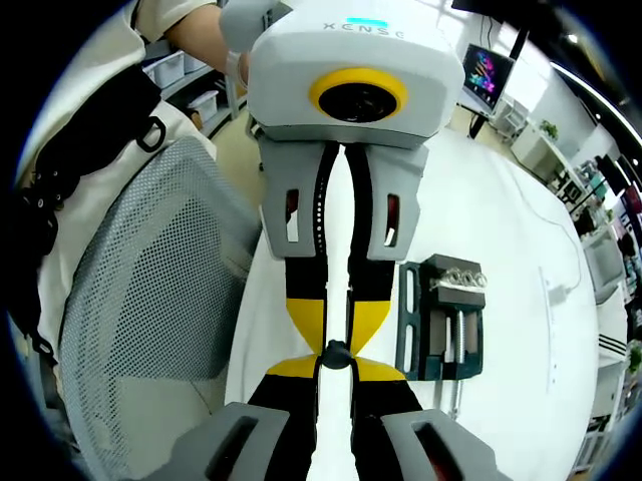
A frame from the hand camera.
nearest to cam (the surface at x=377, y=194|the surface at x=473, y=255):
The surface at x=377, y=194
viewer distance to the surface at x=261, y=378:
7.5 inches
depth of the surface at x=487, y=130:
101.2 inches
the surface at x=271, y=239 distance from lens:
4.1 inches
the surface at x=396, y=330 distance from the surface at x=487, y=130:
169.1 inches
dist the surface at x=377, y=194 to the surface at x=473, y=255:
11.6 inches
